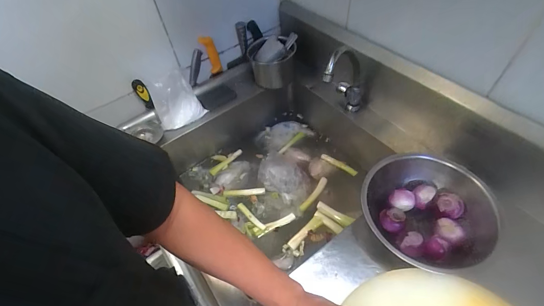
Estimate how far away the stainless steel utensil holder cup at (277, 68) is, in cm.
87.1
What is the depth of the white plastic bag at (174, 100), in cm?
78.8
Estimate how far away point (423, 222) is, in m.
0.527
